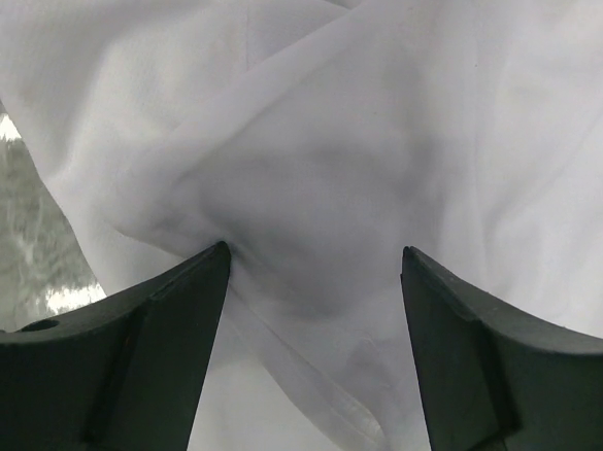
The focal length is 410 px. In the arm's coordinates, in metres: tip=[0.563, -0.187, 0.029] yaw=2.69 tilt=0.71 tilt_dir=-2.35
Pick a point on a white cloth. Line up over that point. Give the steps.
White cloth: at (320, 113)
Where the gripper would land: (306, 245)
Gap right in the picture ≈ 0.005 m
Gap up in the picture ≈ 0.051 m
Picture right, in the arm's axes = (cos(yaw), sin(yaw)) = (cos(2.69), sin(2.69)) = (-0.900, 0.436)
Picture up, in the arm's axes = (-sin(yaw), cos(yaw)) = (-0.436, -0.900)
Move = gap right × picture right + gap up × picture up = 0.005 × (-0.900, 0.436) + 0.051 × (-0.436, -0.900) = (-0.027, -0.044) m
New position = tip + move = (0.563, -0.187) + (-0.027, -0.044) = (0.536, -0.231) m
Length of the move = √((-0.027)² + (-0.044)²) = 0.052 m
Lined up before moving (within 0.02 m)? 0.052 ≥ 0.02, so no
